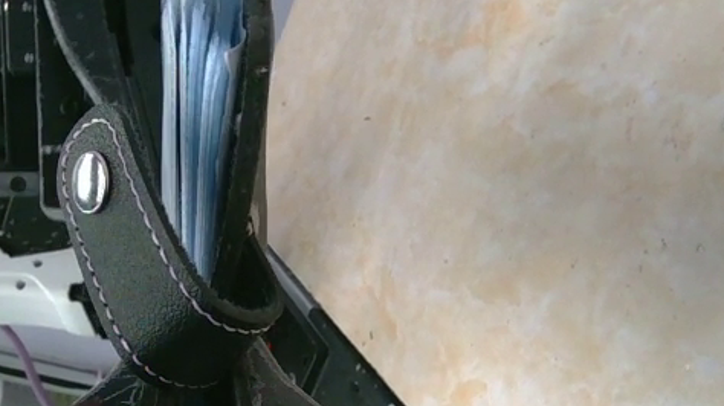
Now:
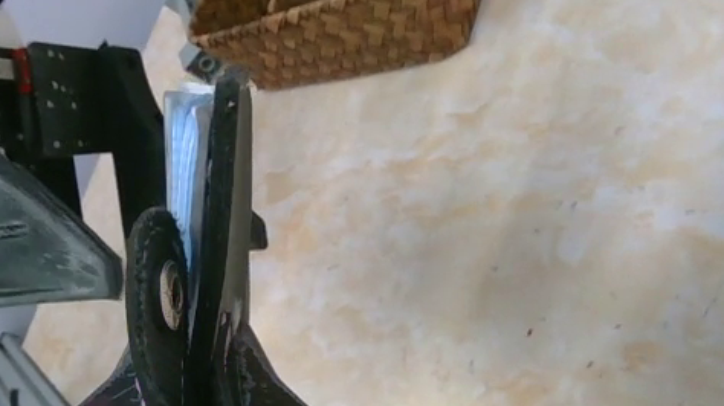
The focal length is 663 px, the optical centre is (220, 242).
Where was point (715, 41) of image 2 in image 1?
out of view
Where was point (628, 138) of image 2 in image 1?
out of view
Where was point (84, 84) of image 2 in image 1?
moved
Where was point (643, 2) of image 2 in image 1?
out of view
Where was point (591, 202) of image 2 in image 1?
out of view
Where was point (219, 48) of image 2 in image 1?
out of view
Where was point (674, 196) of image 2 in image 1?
out of view
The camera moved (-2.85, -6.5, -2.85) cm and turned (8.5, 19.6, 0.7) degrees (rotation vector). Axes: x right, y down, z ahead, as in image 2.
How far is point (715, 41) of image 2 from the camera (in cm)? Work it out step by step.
Match in image 1: out of view, so can't triangulate
Depth by eye ≈ 27.6 cm
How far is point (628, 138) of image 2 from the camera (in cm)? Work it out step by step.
Match in image 1: out of view, so can't triangulate
Depth by eye ≈ 29.2 cm
